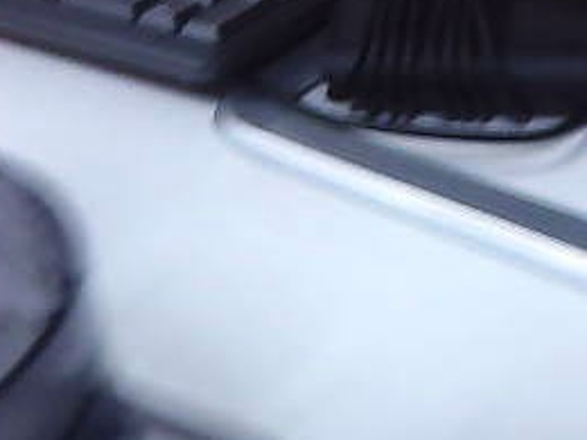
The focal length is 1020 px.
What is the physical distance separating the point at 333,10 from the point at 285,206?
99 millimetres

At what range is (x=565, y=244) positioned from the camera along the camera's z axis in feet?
0.892

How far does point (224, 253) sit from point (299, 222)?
2.5cm

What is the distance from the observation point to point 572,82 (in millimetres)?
325

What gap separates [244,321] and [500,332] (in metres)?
0.067

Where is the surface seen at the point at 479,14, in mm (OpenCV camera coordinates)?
(61, -67, 338)

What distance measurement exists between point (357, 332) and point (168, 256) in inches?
2.62

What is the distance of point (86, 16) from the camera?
379 mm

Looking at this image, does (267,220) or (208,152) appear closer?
(267,220)

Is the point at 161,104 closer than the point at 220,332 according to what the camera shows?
No

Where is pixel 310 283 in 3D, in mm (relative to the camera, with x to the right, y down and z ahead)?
(5, 17, 282)

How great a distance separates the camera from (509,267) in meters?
0.278

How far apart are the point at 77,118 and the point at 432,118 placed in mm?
124

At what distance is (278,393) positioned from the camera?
0.248m

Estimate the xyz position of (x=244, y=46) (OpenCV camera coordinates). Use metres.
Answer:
(-0.015, -0.057, 0.351)

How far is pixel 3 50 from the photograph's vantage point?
1.386 ft

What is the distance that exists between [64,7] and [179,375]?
17.7 centimetres

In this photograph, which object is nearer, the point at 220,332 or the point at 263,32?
the point at 220,332

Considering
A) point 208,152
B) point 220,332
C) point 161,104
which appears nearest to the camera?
point 220,332

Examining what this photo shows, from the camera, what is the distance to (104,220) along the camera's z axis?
1.044ft

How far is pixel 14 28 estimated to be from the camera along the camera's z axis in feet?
1.323

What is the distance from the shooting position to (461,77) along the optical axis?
332 mm

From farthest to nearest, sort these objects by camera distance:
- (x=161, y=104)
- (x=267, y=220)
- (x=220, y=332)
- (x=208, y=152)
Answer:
(x=161, y=104)
(x=208, y=152)
(x=267, y=220)
(x=220, y=332)
